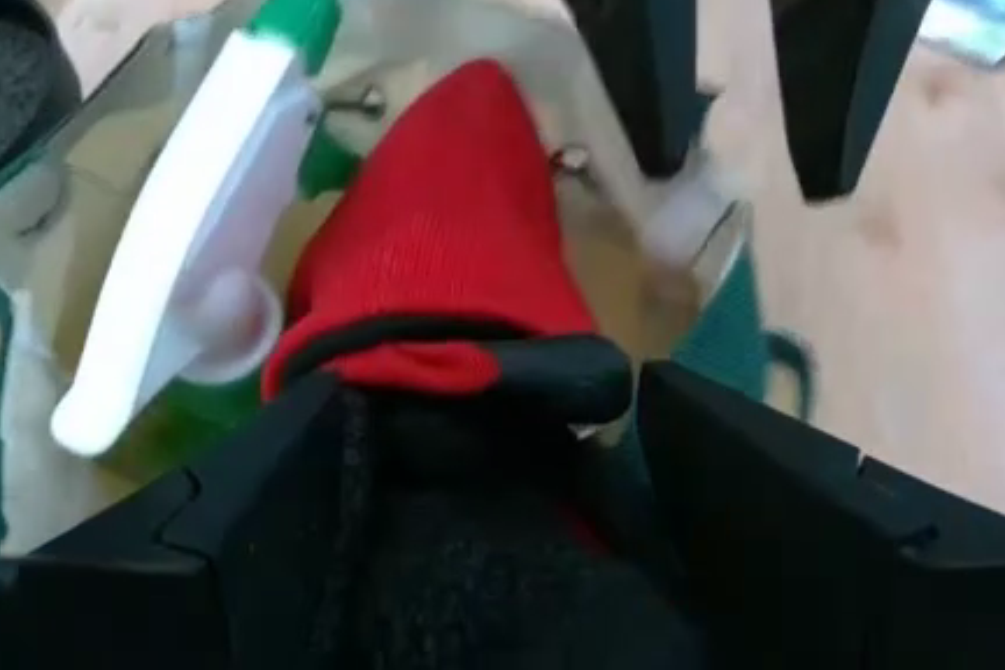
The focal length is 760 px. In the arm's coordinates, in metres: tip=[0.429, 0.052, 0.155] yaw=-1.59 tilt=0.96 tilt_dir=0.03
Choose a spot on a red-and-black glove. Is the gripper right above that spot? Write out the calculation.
Red-and-black glove: at (445, 231)
Where the gripper would land: (485, 391)
Error right in the picture ≈ -0.006 m
Error up in the picture ≈ 0.027 m
Picture right, in the arm's axes = (cos(yaw), sin(yaw)) = (cos(-1.59), sin(-1.59)) = (-0.019, -1.000)
Picture up, in the arm's axes = (-sin(yaw), cos(yaw)) = (1.000, -0.019)
Move = error right * picture right + error up * picture up = -0.006 * (-0.019, -1.000) + 0.027 * (1.000, -0.019) = (0.027, 0.005) m
New position = tip + move = (0.429, 0.052) + (0.027, 0.005) = (0.456, 0.057) m
Length of the move = sqrt(0.027^2 + 0.005^2) = 0.027 m
Lined up (within 0.02 m)? 0.027 >= 0.02, so no
